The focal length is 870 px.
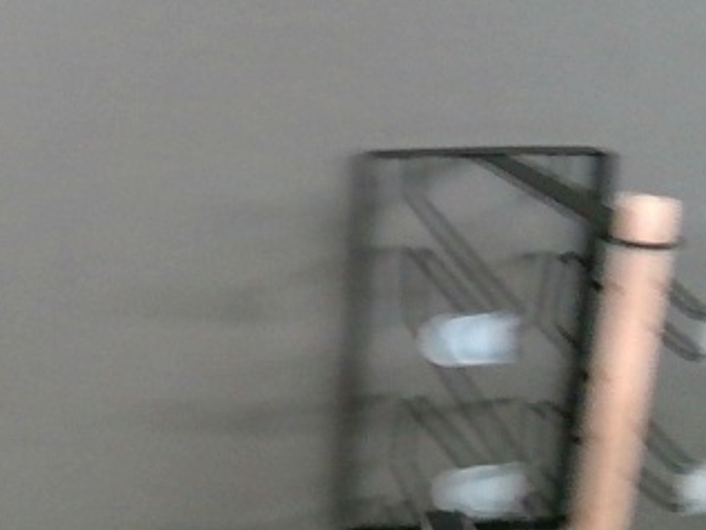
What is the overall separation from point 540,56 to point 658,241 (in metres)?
0.181

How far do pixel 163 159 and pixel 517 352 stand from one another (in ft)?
0.752

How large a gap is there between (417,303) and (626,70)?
166 mm

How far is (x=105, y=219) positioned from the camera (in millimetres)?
449

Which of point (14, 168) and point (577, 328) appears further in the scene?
point (577, 328)

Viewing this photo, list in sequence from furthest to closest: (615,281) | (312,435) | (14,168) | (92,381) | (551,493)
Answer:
(551,493) → (312,435) → (92,381) → (14,168) → (615,281)

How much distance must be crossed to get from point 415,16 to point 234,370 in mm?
215

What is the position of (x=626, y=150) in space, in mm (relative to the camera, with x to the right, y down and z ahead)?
(146, -62, 489)

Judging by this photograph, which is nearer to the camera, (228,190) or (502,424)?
(228,190)

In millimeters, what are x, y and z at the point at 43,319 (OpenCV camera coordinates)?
(-170, 30, 458)

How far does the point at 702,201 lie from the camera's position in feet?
1.659

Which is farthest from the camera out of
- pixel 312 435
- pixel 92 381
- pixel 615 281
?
pixel 312 435

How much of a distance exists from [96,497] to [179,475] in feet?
0.166

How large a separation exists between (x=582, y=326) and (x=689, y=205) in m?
0.088

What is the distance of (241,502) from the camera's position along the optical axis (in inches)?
20.08

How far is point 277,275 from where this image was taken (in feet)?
1.558

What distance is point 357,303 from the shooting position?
1.600ft

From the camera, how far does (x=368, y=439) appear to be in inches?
20.17

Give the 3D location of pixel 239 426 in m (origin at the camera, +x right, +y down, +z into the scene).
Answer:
(-0.066, 0.093, 0.496)

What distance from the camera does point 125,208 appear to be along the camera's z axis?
44.9 cm

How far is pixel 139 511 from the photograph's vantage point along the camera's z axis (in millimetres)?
500

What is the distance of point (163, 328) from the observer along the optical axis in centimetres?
47.1

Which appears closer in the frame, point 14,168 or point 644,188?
point 14,168
